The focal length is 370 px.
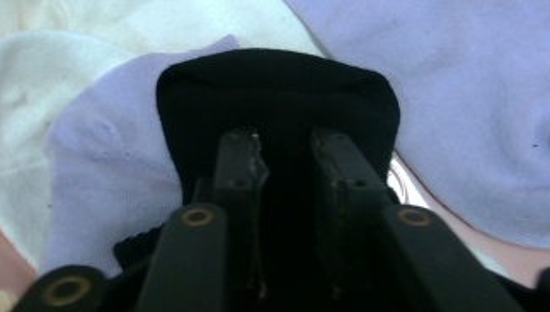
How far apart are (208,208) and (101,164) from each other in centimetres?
5.6

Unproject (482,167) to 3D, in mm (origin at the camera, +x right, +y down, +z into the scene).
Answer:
(63, 3, 117)

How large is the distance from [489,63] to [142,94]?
11.0 centimetres

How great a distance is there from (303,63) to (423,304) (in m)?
0.063

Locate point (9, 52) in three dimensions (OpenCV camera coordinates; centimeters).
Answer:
(-8.2, -3.2, 10.7)

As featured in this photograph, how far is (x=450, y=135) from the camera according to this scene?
119 mm

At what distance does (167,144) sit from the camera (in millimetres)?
96

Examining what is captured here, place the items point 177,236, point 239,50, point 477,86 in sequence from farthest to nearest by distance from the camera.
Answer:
point 477,86 → point 239,50 → point 177,236

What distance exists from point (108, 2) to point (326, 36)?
0.082 m

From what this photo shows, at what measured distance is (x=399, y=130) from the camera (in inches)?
4.35

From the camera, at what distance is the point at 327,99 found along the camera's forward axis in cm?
9.8

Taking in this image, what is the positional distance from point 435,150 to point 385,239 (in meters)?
0.062

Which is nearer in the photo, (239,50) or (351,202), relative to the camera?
(351,202)

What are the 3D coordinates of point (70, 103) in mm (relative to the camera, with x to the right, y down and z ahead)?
(-69, -18, 120)

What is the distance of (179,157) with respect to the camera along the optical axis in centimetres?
9.6

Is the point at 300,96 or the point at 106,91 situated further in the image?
the point at 106,91

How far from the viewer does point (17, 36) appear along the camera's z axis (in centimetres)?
10.7

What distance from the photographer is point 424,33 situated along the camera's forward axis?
0.120m

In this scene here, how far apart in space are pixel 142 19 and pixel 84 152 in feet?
0.177

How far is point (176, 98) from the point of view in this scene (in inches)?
3.79

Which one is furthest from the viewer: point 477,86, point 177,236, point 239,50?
point 477,86

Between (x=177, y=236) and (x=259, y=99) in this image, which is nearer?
(x=177, y=236)

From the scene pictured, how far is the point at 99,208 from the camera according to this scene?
0.346 feet
